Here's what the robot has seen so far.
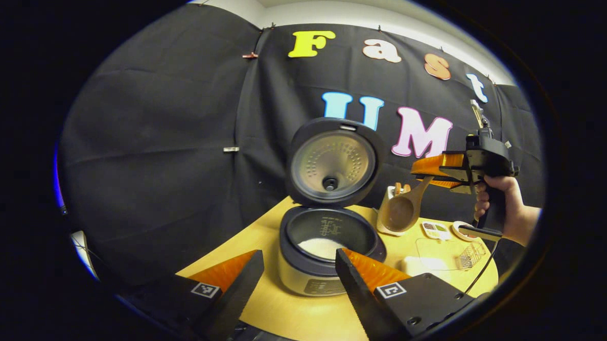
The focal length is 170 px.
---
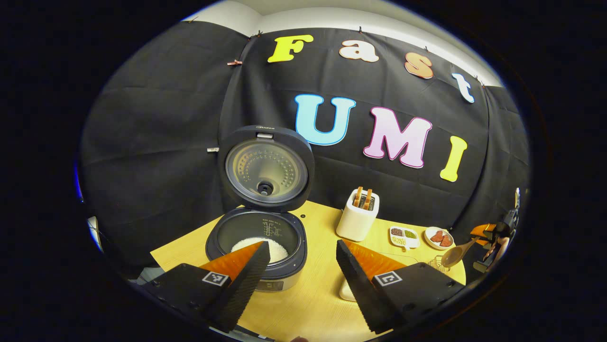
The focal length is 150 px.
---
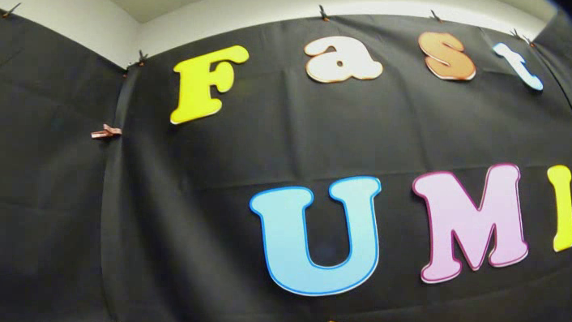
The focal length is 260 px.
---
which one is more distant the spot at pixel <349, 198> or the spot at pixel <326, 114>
the spot at pixel <326, 114>

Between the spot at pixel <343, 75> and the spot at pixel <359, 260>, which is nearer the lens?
the spot at pixel <359, 260>

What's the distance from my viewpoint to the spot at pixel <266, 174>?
0.701 m

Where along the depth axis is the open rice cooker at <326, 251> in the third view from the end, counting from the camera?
0.399 m

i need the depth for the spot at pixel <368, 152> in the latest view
0.678 m

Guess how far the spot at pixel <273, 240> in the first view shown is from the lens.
0.486 m

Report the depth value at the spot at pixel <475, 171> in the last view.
0.601 m

